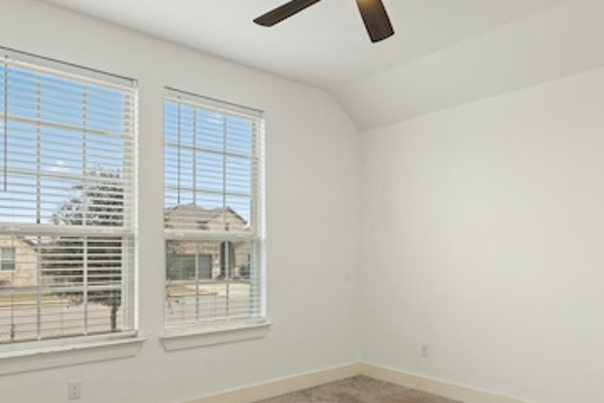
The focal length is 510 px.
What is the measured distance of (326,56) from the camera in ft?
13.4

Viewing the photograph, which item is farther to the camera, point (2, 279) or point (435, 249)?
point (435, 249)

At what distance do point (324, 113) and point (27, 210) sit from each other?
269 cm

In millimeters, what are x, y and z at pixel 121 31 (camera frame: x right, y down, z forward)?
(-1217, -1132, 3628)

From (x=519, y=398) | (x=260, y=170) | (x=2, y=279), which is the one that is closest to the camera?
(x=2, y=279)

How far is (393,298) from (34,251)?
2998 mm

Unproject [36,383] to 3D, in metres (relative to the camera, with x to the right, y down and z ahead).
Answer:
(-1.62, 1.11, 3.02)

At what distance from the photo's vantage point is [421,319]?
4.41 m

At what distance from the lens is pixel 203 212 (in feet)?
13.1

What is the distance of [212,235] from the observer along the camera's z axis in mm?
3992

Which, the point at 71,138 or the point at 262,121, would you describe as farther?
the point at 262,121

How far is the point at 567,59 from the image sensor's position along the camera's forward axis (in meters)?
3.54

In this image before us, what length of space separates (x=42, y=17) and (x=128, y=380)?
2371 millimetres

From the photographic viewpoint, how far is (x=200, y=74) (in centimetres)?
401

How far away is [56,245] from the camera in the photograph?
323 centimetres

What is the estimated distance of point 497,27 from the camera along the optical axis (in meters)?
3.53

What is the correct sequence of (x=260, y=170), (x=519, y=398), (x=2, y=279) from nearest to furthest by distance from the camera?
(x=2, y=279), (x=519, y=398), (x=260, y=170)

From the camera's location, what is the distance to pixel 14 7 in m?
3.21

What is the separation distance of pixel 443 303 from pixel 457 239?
56 cm

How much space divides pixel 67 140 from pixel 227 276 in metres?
1.53

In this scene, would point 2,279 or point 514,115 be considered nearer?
point 2,279

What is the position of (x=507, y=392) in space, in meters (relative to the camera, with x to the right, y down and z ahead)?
(1.60, 1.48, 3.75)

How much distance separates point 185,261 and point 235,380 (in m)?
1.05
